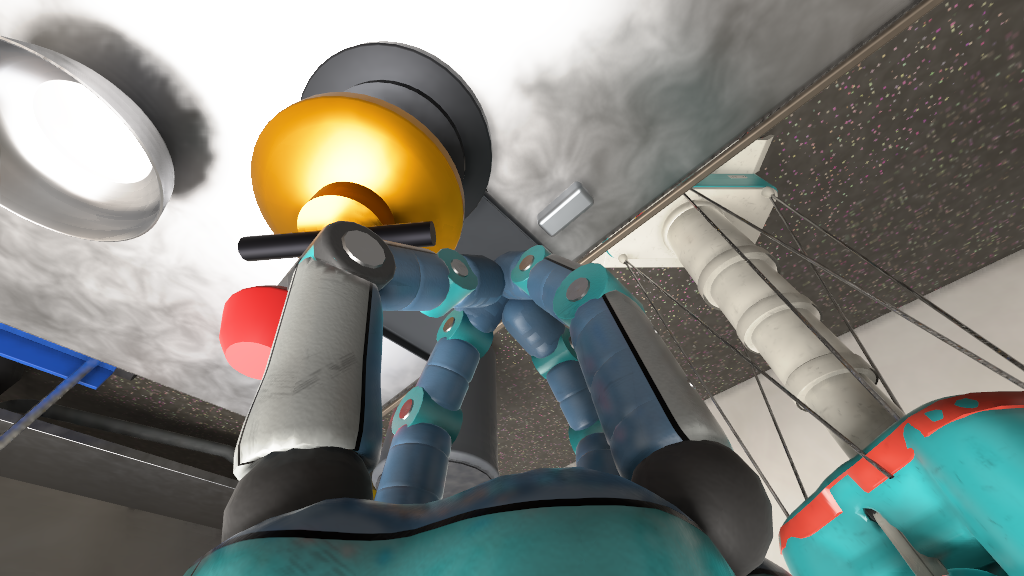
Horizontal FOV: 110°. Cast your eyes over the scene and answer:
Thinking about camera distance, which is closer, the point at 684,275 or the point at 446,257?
the point at 446,257

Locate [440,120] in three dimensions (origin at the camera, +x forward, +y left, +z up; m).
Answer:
(0.327, 0.064, 0.150)

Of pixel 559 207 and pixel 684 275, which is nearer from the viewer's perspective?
pixel 559 207

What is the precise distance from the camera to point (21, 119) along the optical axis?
1.136ft

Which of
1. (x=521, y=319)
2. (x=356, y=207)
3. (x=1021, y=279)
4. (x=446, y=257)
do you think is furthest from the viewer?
(x=1021, y=279)

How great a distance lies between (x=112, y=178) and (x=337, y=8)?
31.0 centimetres

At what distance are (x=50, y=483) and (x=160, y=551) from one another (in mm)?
669

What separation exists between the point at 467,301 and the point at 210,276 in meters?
0.53

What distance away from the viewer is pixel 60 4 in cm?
30.5

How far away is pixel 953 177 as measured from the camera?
127.4 cm

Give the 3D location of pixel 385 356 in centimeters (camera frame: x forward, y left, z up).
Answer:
(57.6, 20.0, -10.8)

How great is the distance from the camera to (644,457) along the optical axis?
4.8cm

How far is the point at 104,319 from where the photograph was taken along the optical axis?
1.681ft

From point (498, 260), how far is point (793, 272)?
1814 mm

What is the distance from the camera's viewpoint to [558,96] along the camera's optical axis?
14.13 inches

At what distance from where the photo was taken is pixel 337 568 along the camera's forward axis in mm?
32

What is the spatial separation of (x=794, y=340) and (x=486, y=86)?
2.220 ft

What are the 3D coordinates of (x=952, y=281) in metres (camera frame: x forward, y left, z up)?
(1.561, -1.886, 0.028)

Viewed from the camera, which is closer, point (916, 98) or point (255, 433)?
point (255, 433)

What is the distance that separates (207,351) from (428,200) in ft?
1.74

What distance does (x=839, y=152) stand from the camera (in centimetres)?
120.8

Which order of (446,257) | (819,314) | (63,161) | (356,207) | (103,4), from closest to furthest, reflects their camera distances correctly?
1. (446,257)
2. (356,207)
3. (103,4)
4. (63,161)
5. (819,314)

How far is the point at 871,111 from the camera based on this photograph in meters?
1.13
